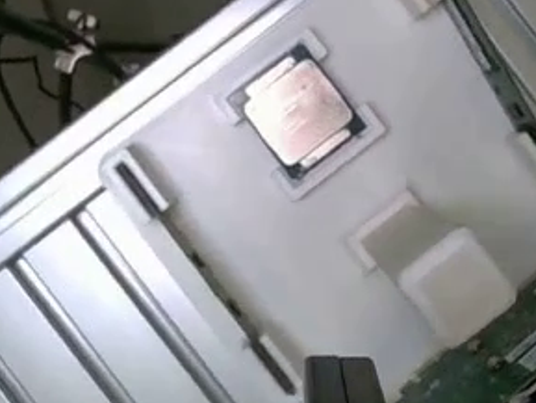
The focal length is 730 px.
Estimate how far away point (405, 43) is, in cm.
36.9
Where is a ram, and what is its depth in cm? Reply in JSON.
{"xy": [199, 275], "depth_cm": 34.1}
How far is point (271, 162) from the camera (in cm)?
36.3
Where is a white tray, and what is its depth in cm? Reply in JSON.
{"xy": [421, 117], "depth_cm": 36.7}
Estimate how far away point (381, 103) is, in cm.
36.6
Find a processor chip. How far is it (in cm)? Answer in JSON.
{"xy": [299, 114], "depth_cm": 35.2}
